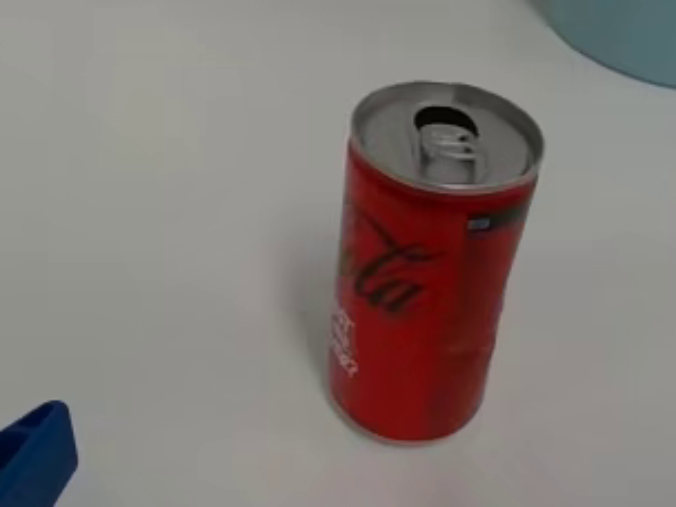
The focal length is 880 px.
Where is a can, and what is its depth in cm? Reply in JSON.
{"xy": [434, 205], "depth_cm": 22.0}
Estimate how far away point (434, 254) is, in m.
0.23
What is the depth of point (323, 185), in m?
0.38
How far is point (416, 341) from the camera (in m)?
0.24
